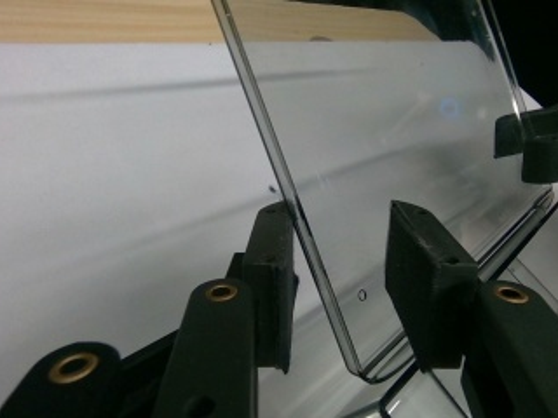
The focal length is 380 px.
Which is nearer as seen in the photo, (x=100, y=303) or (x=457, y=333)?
(x=457, y=333)

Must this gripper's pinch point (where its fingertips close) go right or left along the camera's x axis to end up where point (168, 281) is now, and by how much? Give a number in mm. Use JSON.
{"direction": "left", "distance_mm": 58}

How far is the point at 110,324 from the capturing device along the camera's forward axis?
125 millimetres

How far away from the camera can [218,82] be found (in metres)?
0.22

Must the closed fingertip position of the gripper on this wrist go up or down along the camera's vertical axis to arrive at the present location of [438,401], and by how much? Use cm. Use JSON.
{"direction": "down", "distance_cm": 7.1}

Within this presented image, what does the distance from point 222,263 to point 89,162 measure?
68mm

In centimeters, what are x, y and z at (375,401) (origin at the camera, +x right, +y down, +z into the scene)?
(3.7, 7.3, 13.9)

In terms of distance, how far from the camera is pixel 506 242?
0.16m

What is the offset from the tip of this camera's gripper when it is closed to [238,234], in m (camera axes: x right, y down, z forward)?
(-0.036, 0.003, 0.052)

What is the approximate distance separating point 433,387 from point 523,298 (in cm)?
10.5

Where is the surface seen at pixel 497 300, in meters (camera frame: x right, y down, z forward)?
(0.039, 0.016, 0.064)

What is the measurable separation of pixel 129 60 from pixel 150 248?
11.6 cm

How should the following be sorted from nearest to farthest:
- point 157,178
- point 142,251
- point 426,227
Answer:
point 426,227 → point 142,251 → point 157,178

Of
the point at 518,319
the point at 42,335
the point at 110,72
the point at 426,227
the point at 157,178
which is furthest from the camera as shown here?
the point at 110,72

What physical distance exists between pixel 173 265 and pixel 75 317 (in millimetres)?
35

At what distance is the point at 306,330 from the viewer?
0.485ft

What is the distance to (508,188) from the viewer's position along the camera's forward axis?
200mm

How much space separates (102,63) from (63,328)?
0.14 metres

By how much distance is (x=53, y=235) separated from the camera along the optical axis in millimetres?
136

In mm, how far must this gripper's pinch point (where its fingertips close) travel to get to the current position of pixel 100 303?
82

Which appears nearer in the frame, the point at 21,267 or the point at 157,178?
the point at 21,267

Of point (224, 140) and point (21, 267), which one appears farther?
point (224, 140)

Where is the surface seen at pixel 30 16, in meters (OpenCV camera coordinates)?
(-0.144, -0.112, 0.231)

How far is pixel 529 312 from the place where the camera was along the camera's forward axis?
0.06 m

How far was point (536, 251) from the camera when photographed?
239 mm

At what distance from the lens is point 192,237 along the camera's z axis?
15.5 centimetres

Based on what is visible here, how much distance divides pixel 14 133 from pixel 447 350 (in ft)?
0.56
